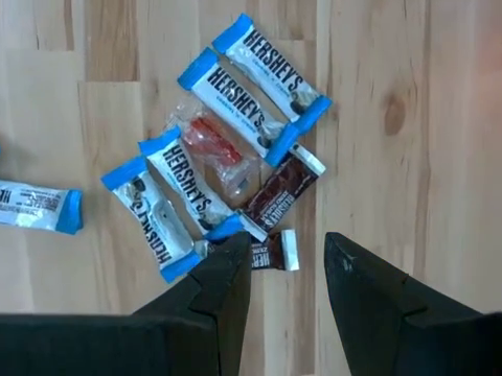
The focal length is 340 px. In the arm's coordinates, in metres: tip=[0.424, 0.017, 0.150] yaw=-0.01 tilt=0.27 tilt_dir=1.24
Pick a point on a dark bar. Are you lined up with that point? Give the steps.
Dark bar: pixel (279, 195)
Spot straight below the gripper: (257, 198)
Gap right in the image ≈ 0.017 m
Gap up in the image ≈ 0.001 m
Image right, in the arm's axes = (cos(yaw), sin(yaw)) = (cos(-0.01), sin(-0.01)) = (1.000, -0.010)
Image up, in the arm's axes = (-sin(yaw), cos(yaw)) = (0.010, 1.000)
Move = gap right × image right + gap up × image up = 0.017 × (1.000, -0.010) + 0.001 × (0.010, 1.000) = (0.017, 0.001) m
Goal = tip + move = (0.424, 0.017) + (0.017, 0.001) = (0.441, 0.018) m
Distance to move = √(0.017² + 0.001²) = 0.017 m
Lined up (within 0.02 m)? 0.017 < 0.02, so yes
